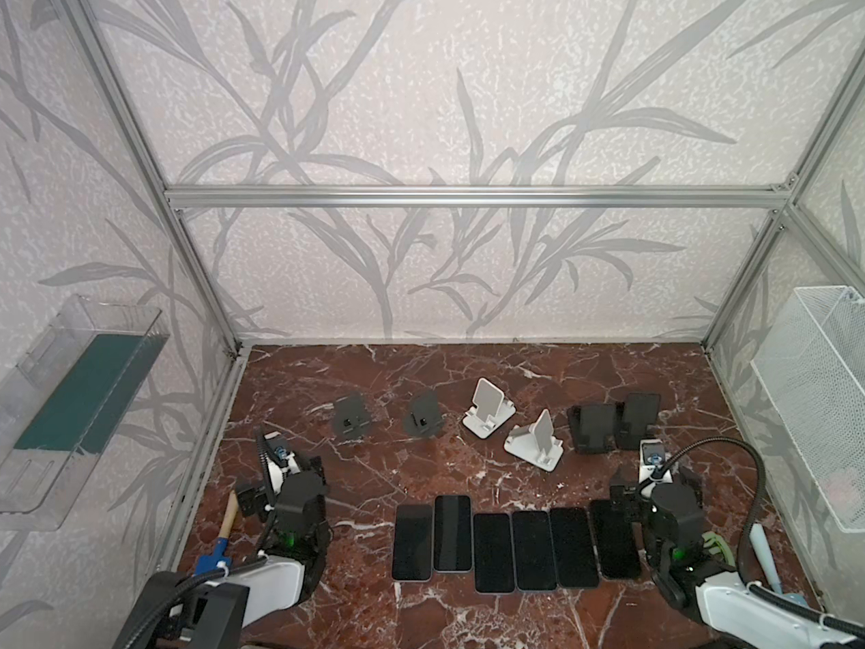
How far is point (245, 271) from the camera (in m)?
1.130
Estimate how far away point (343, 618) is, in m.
0.837
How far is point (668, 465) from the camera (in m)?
0.744
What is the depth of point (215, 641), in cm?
44.4
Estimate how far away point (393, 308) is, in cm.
121.4
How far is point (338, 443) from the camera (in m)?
1.065
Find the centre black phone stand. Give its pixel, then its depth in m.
(590, 421), 1.005 m
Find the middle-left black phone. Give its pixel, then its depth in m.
(413, 527), 0.936 m
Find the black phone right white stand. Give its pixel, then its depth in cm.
(575, 551), 89.9 cm
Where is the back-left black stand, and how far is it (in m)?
(423, 417), 1.048 m
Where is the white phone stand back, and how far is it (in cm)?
(491, 411), 103.7 cm
